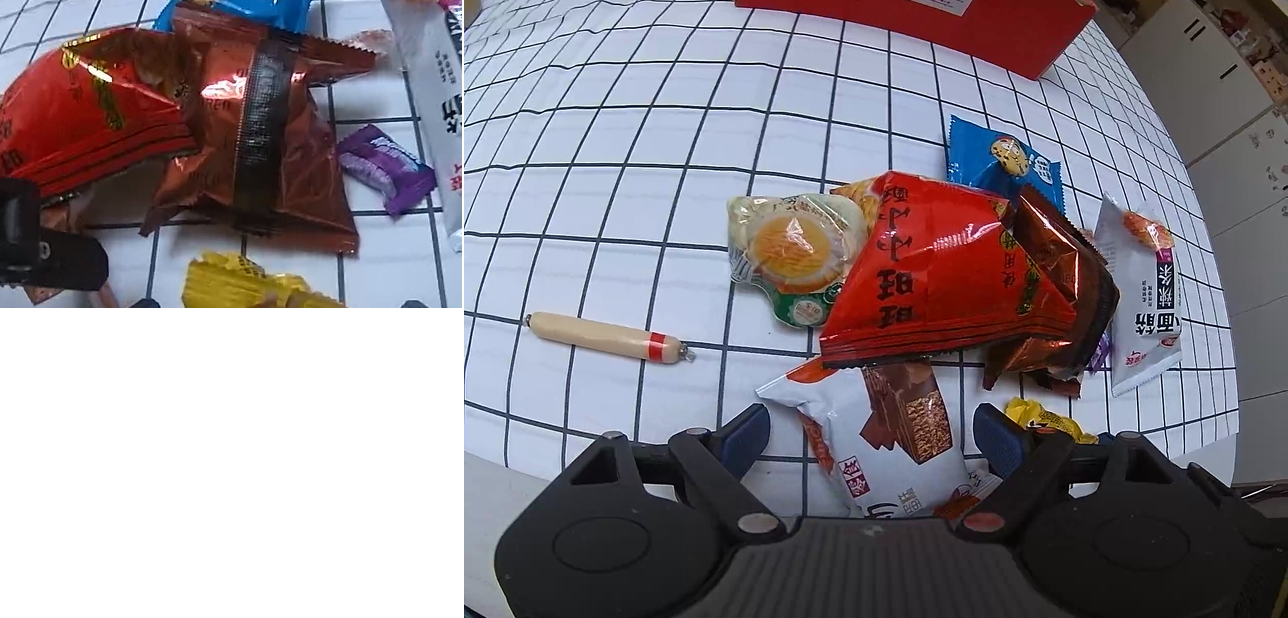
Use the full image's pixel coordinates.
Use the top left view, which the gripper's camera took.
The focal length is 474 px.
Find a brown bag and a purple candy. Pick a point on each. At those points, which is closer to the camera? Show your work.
Brown bag: pixel (259, 137), depth ≈ 15.3 cm
Purple candy: pixel (383, 166), depth ≈ 18.4 cm
Comparison: 15.3 < 18.4
Answer: brown bag
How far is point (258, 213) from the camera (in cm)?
16.2
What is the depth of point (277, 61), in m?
0.156
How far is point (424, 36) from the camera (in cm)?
17.8
